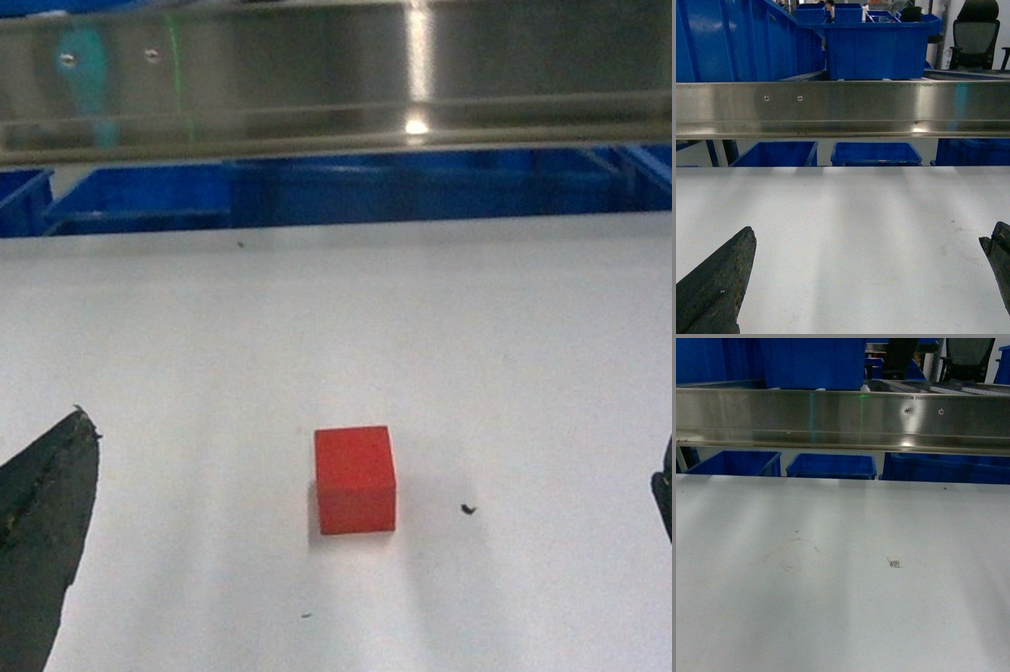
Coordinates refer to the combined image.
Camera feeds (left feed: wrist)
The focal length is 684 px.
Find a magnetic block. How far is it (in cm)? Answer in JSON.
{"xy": [354, 477], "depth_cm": 30.0}
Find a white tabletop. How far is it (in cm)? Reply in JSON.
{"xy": [271, 320], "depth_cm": 45.7}
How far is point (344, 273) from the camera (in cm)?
50.0
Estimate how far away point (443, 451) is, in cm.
35.7
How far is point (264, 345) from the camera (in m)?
0.43
